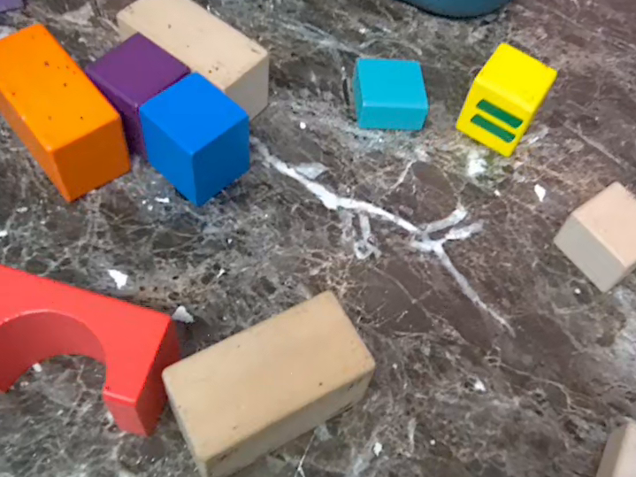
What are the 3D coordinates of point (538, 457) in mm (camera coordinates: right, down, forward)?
(77, 72, 202)

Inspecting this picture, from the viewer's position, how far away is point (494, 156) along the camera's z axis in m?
0.277

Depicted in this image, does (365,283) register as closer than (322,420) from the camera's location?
No

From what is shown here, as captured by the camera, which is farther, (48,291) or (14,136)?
(14,136)

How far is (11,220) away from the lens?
0.759 feet

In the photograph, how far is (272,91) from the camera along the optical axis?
0.284 meters

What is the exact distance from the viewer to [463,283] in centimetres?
23.8

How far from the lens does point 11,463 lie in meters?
0.183

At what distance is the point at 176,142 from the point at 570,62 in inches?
8.47

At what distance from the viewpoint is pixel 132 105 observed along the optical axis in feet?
0.762

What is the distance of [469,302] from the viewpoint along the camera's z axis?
233mm

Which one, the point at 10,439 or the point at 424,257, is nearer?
the point at 10,439

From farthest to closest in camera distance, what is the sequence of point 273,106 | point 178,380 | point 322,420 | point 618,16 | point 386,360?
point 618,16, point 273,106, point 386,360, point 322,420, point 178,380

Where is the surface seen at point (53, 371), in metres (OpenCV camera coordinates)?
(-0.090, 0.043, 0.200)

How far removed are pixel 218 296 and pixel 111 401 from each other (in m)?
0.062

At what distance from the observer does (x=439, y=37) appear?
12.53 inches

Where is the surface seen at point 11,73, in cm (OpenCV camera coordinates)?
(-11.7, -5.8, 23.3)

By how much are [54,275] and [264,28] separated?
15.7 centimetres

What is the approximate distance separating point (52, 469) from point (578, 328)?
0.196m

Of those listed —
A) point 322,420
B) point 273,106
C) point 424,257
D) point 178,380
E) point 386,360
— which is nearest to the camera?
point 178,380

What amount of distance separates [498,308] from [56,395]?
16.5 centimetres

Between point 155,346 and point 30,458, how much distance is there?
0.181ft

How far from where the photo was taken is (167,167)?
24.0 cm
